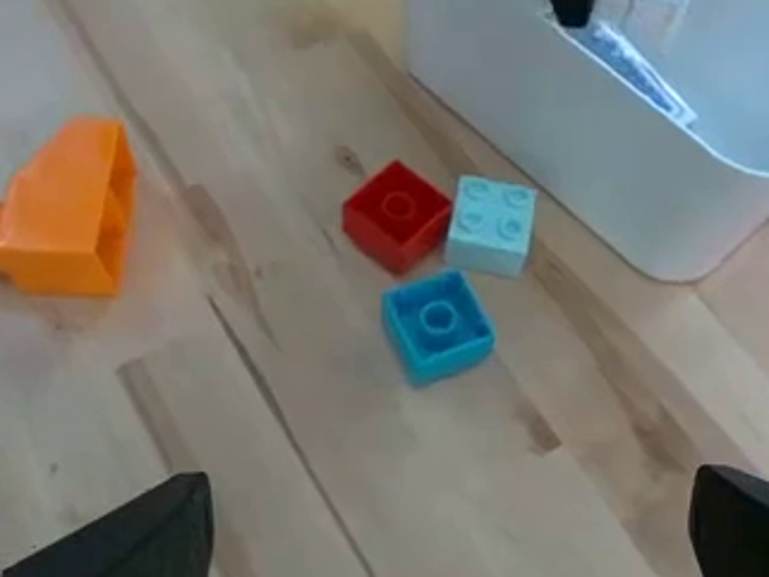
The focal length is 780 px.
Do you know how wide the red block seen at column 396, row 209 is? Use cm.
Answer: I'd estimate 3.7 cm.
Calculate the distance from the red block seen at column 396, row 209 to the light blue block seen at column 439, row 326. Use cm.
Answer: It comes to 5.4 cm.
